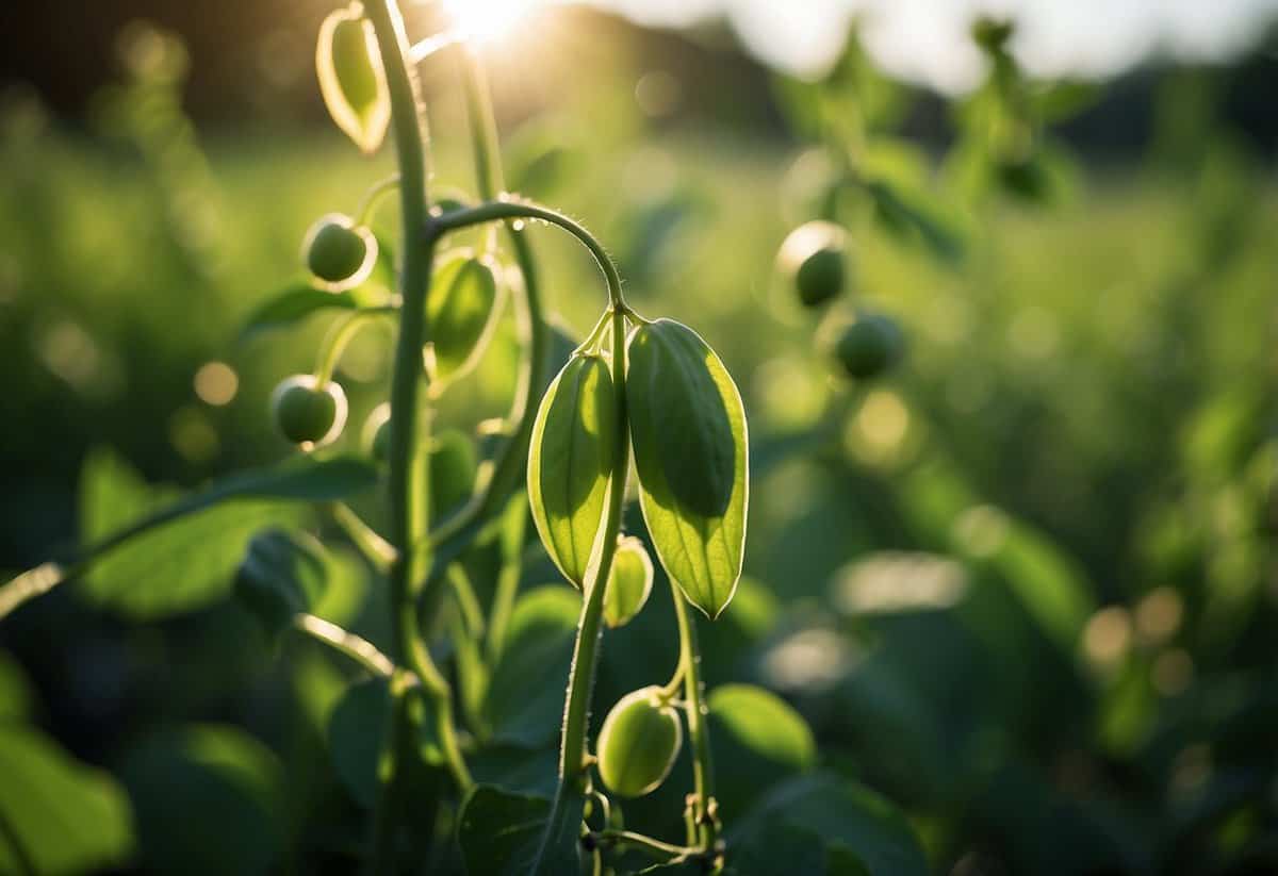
Let me know the depth of the surface at 701,411.
0.274m

Can you tell how far the curved stem at pixel 695,726 is from the camera?
0.310m

What's the camera depth reading for the small round green bud at pixel 639,742?
0.305m

If I'm looking through this camera, how far away is the green pea pod at pixel 688,460?
0.274m

How far does the pale green pod at pixel 574,462 lie from the point of view of this shot?
0.281m

I want to know how far the surface at 550,681 is from the camera.
0.391m

What's farther from the viewpoint: the surface at 853,330 or the surface at 668,501?
The surface at 853,330

If I drew a straight line from the green pea pod at pixel 688,460 to the pale green pod at pixel 574,462, how long would it be?
0.020m

